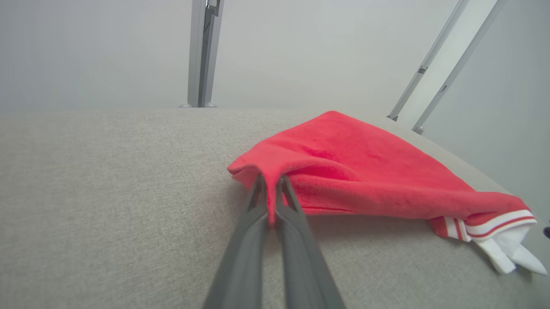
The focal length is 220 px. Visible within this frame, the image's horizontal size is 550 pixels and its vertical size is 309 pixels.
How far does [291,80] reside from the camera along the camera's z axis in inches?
28.49

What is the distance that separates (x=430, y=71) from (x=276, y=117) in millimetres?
1014

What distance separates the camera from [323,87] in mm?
808

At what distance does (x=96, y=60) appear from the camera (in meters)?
0.43

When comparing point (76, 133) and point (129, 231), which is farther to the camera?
point (76, 133)

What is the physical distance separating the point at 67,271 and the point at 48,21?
19.45 inches

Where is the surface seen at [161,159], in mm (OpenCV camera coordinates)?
(-108, 5, 204)

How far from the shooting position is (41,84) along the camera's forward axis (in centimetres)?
40.7

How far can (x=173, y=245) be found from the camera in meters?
0.14

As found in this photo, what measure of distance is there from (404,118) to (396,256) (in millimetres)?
1125

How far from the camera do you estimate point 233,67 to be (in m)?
0.61

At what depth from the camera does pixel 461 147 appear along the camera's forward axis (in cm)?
93.9

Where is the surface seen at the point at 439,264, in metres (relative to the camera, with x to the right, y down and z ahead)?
(0.153, 0.102, 0.198)

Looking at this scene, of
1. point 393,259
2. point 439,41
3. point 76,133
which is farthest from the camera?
point 439,41

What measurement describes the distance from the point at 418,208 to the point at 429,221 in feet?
0.25

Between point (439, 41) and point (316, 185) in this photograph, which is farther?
point (439, 41)

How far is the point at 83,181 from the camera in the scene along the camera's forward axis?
16.2cm

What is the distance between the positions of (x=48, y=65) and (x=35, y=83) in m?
0.05

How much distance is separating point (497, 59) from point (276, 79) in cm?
90.9

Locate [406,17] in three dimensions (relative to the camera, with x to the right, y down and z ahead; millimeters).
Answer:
(495, -517, 782)

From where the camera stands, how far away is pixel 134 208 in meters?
0.15

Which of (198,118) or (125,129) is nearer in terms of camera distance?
(125,129)

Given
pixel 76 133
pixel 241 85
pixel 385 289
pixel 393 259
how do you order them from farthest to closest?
1. pixel 241 85
2. pixel 76 133
3. pixel 393 259
4. pixel 385 289
